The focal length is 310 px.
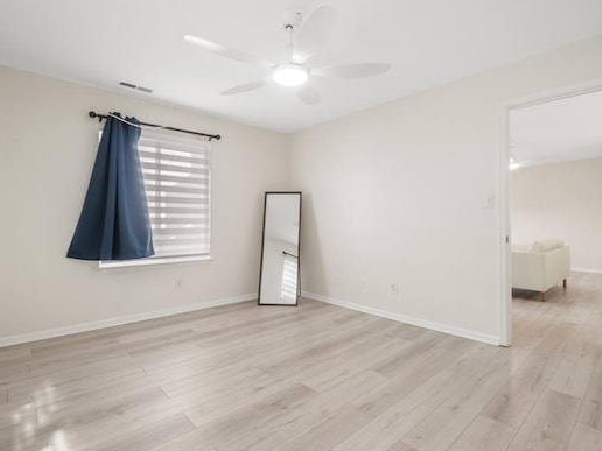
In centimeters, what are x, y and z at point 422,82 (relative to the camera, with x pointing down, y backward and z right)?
(-147, -307, 126)

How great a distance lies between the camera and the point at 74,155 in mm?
3324

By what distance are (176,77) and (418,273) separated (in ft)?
10.6

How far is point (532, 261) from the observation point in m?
4.14

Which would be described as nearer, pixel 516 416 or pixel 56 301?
pixel 516 416

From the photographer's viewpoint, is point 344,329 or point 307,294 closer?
point 344,329

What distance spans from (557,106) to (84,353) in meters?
5.72

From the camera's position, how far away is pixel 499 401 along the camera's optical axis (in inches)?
73.4

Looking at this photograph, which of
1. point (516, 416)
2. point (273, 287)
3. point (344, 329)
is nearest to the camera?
point (516, 416)

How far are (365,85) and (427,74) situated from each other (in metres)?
0.62

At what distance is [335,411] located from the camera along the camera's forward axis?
1.85 meters

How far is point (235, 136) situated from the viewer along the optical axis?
176 inches

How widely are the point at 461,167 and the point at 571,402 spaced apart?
2052mm

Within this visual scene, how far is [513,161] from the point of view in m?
6.72

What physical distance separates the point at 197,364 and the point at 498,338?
265 centimetres

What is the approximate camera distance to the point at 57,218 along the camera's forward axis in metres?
3.25

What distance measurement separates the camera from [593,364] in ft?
7.50

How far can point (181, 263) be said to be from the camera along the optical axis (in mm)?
4019

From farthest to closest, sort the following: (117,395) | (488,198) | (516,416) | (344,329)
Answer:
(344,329)
(488,198)
(117,395)
(516,416)

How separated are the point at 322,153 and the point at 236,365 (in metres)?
3.07

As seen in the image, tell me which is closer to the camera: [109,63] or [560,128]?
[109,63]

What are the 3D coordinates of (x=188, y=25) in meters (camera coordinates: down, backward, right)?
(-1.44, -2.27, -0.80)

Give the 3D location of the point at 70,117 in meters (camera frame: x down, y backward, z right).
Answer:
(-1.10, -3.30, -2.32)
